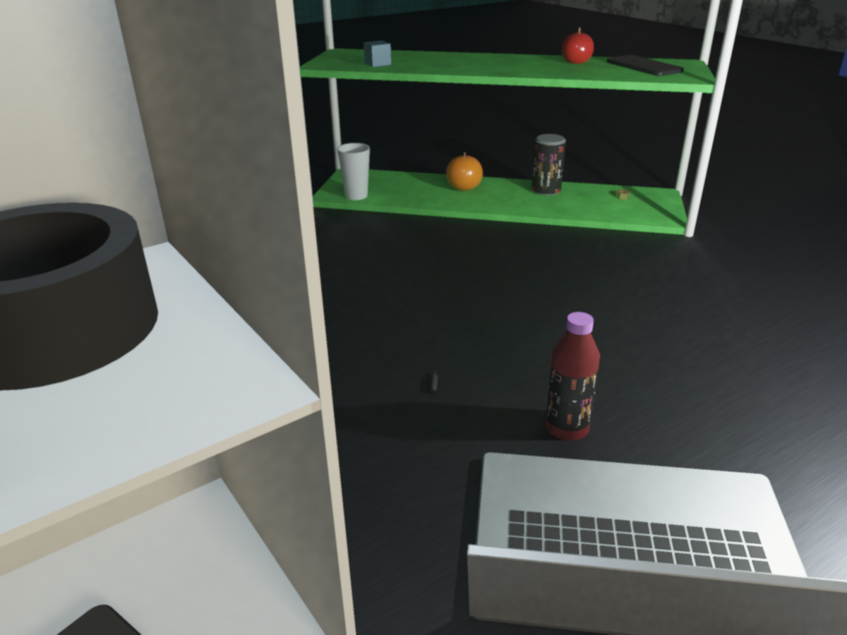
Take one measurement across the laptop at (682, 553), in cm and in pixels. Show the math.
True span: about 33.1 cm
Edge pixels: (476, 537), (802, 563)
Apparent span = sqrt((802 - 476)^2 + (563 - 537)^2) = 327 px
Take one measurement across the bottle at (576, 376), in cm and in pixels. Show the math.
True span: about 5.5 cm
Edge pixels: (550, 373), (595, 379)
Apparent span = sqrt((595 - 550)^2 + (379 - 373)^2) = 45 px
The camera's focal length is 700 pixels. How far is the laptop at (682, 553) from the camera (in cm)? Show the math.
Distance from the camera = focal length * true span / apparent span = 700 * 33.1 / 327 = 70.9 cm
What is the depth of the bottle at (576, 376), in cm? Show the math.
Distance from the camera = focal length * true span / apparent span = 700 * 5.5 / 45 = 85.6 cm
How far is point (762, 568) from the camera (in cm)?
70.5
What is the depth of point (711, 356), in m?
1.044
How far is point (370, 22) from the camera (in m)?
3.680
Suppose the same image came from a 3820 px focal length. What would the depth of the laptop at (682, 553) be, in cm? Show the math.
Distance from the camera = focal length * true span / apparent span = 3820 * 33.1 / 327 = 386.7 cm
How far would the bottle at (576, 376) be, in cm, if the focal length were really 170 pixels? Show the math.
Distance from the camera = focal length * true span / apparent span = 170 * 5.5 / 45 = 20.8 cm
